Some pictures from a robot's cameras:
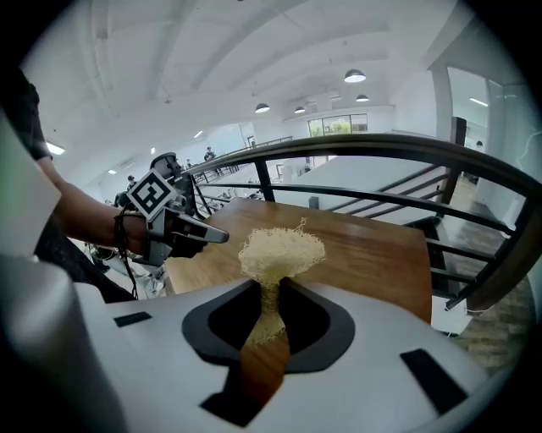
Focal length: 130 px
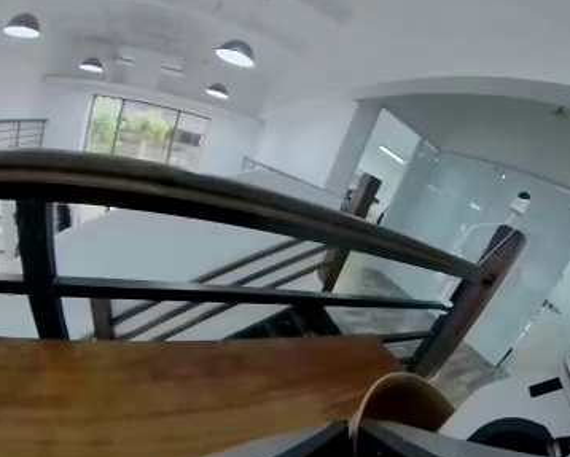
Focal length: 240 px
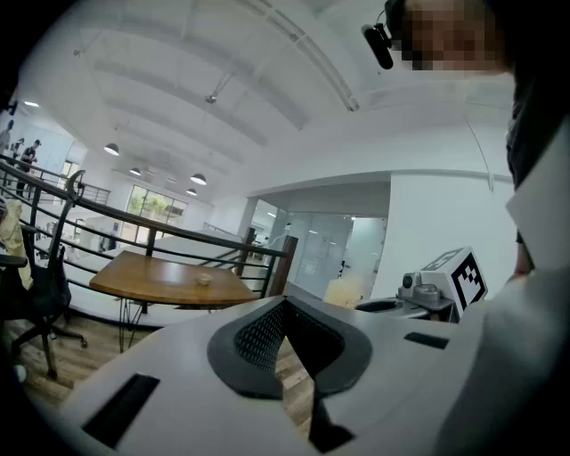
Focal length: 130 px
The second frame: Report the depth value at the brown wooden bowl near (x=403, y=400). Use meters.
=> 0.105
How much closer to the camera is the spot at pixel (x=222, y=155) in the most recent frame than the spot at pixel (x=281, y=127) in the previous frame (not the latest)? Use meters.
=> 0.878
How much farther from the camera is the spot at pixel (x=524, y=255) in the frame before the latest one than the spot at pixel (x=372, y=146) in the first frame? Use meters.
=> 1.646
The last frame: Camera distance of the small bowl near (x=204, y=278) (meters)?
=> 0.836
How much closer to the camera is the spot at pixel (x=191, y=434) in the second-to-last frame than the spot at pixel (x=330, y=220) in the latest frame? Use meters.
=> 3.490
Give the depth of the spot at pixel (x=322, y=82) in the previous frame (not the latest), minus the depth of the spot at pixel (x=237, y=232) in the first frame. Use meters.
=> 2.801
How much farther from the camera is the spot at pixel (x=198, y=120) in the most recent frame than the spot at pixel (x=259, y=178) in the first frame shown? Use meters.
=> 2.003
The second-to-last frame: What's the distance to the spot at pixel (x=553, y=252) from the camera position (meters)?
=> 1.680
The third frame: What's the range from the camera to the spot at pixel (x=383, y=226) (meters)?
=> 2.673
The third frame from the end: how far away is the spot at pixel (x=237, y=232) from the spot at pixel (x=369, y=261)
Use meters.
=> 0.493
